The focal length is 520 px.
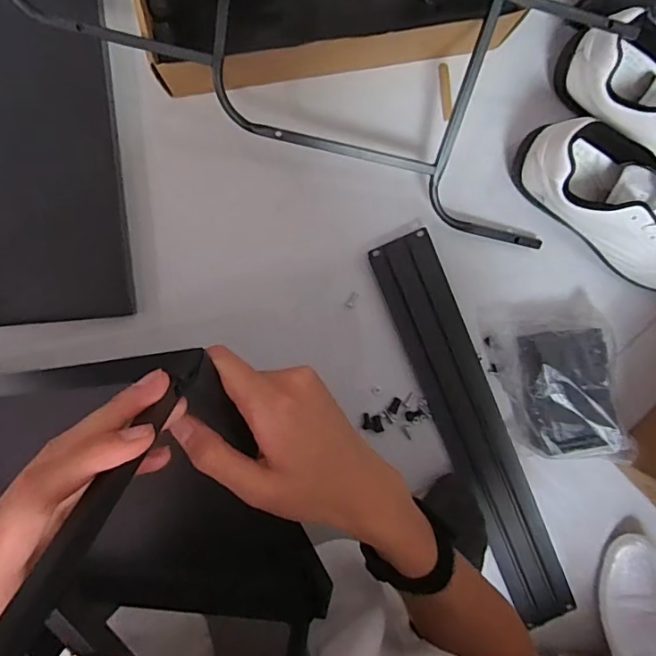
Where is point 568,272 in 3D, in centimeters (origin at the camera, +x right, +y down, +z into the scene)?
(27.5, -6.4, 59.3)

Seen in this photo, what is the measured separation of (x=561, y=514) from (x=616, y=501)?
0.097 meters

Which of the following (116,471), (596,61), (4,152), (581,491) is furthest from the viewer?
(581,491)

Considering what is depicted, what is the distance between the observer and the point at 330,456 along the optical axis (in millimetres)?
300

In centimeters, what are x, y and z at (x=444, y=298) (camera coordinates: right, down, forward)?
(12.8, -3.3, 56.7)

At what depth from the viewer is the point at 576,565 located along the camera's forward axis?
32.30 inches

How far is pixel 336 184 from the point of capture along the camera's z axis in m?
0.556

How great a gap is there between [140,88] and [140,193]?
0.107 metres

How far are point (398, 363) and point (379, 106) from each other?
0.933ft

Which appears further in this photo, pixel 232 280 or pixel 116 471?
pixel 232 280

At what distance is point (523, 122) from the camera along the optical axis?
1.943 ft

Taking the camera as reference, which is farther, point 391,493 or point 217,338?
point 217,338

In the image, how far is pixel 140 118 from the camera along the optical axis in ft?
1.815

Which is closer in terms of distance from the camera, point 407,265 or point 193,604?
point 193,604

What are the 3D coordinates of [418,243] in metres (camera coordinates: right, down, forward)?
(0.098, -0.091, 0.559)

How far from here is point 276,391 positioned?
28.3 centimetres

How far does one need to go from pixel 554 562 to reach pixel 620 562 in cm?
7.4

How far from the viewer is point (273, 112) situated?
0.548 metres

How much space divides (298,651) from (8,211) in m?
0.524

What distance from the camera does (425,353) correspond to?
578 millimetres

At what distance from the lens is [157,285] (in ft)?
1.859

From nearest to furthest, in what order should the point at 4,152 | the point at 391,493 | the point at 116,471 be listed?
the point at 116,471 < the point at 391,493 < the point at 4,152

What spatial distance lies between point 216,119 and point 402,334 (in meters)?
0.304
